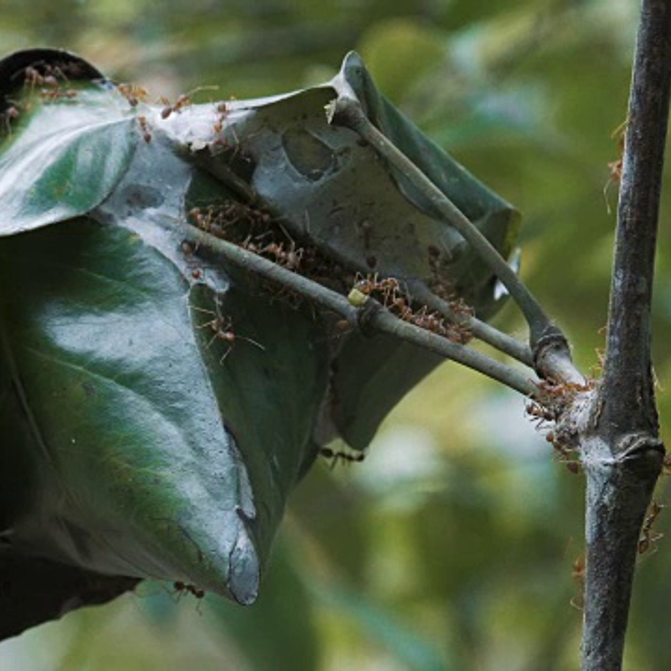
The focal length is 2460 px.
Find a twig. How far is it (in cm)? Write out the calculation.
Location: (349, 310)
Edge pixels: (159, 220), (535, 388)
Size in the image = √((535 − 159)² + (388 − 220)²) = 412 px
Real size ≈ 8.3 cm
Distance from the camera = focal length × real size / size in the image = 2460 × 8.3 / 412 = 49.6 cm
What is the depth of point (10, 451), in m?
0.529
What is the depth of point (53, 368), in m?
0.509
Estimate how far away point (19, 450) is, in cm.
52.6
